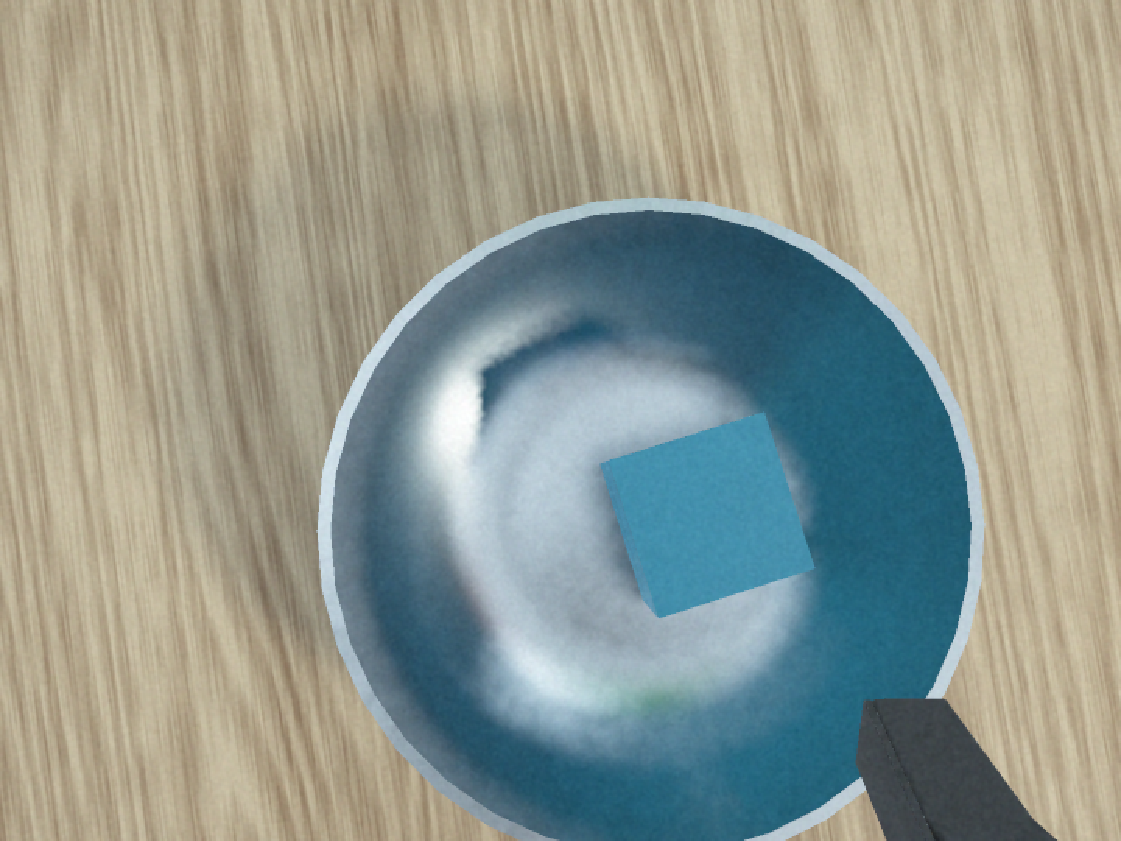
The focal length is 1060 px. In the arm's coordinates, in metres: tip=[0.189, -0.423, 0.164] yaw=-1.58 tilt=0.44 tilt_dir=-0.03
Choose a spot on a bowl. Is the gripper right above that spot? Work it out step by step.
Bowl: at (536, 564)
Going straight down, the gripper lands at: (484, 596)
Gap right in the picture: about 0.014 m
Gap up in the picture: about 0.008 m
Picture right, in the arm's axes = (cos(yaw), sin(yaw)) = (cos(-1.58), sin(-1.58)) = (-0.009, -1.000)
Picture up, in the arm's axes = (-sin(yaw), cos(yaw)) = (1.000, -0.009)
Move = gap right * picture right + gap up * picture up = 0.014 * (-0.009, -1.000) + 0.008 * (1.000, -0.009) = (0.008, -0.014) m
Target = tip + move = (0.189, -0.423) + (0.008, -0.014) = (0.197, -0.437) m
Distance to move = sqrt(0.008^2 + (-0.014)^2) = 0.016 m
Lined up (within 0.02 m)? 0.016 < 0.02, so yes
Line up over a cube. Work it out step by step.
Cube: at (707, 516)
Going straight down, the gripper lands at: (484, 596)
Gap right in the picture: about 0.052 m
Gap up in the picture: about 0.021 m
Picture right, in the arm's axes = (cos(yaw), sin(yaw)) = (cos(-1.58), sin(-1.58)) = (-0.009, -1.000)
Picture up, in the arm's axes = (-sin(yaw), cos(yaw)) = (1.000, -0.009)
Move = gap right * picture right + gap up * picture up = 0.052 * (-0.009, -1.000) + 0.021 * (1.000, -0.009) = (0.021, -0.052) m
Target = tip + move = (0.189, -0.423) + (0.021, -0.052) = (0.210, -0.475) m
Distance to move = sqrt(0.021^2 + (-0.052)^2) = 0.056 m
Already lined up (within 0.02 m)? 0.056 >= 0.02, so no
